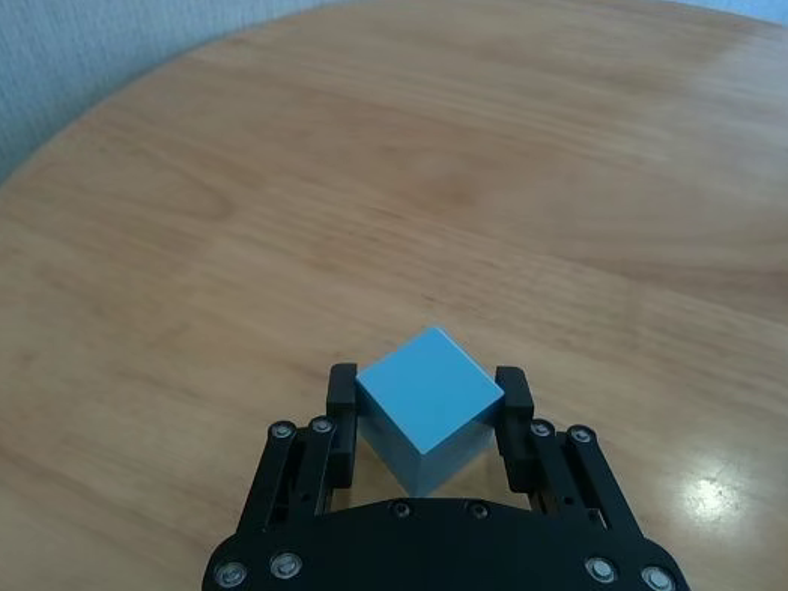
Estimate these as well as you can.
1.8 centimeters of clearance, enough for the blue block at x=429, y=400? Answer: no
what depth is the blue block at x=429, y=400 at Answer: 16.0 centimeters
